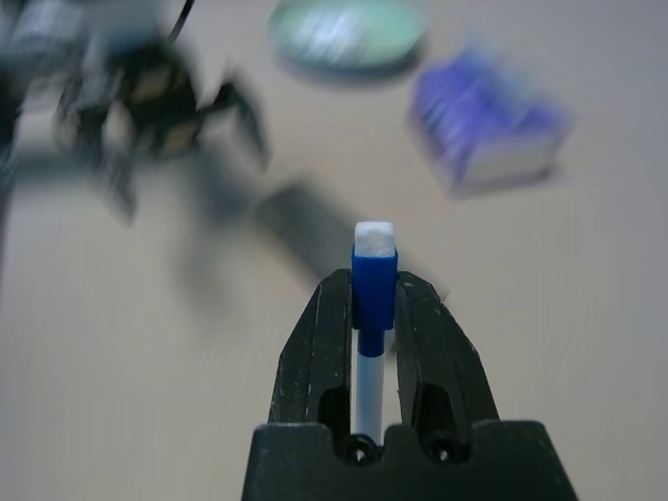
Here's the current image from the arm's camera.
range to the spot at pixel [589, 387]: 276 mm
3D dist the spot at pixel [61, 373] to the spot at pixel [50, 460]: 52 mm
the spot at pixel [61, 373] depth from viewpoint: 257 mm
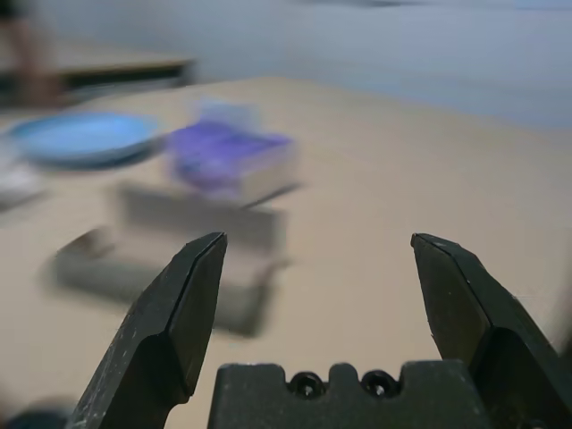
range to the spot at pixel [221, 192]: 373 mm
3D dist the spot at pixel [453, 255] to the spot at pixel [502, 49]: 1299 mm
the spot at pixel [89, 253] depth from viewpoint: 253 mm
